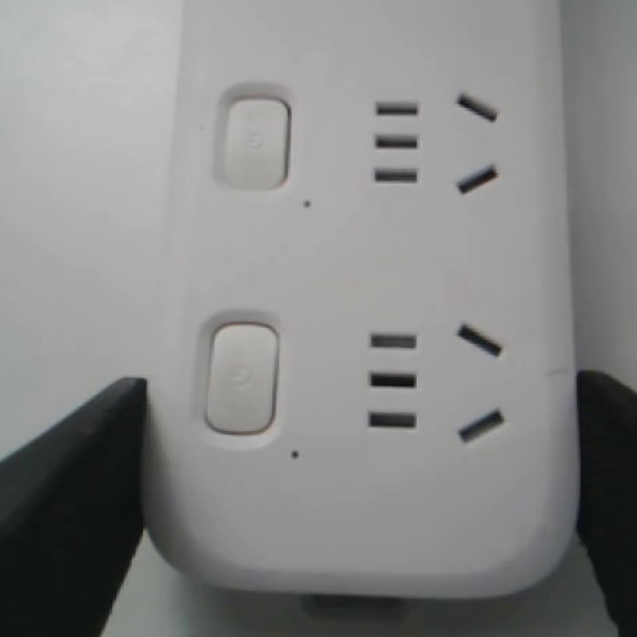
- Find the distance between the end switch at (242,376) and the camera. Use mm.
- 102 mm.
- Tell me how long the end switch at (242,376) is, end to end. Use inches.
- 0.6 in.
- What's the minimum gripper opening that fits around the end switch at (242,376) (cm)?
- 1.0 cm.
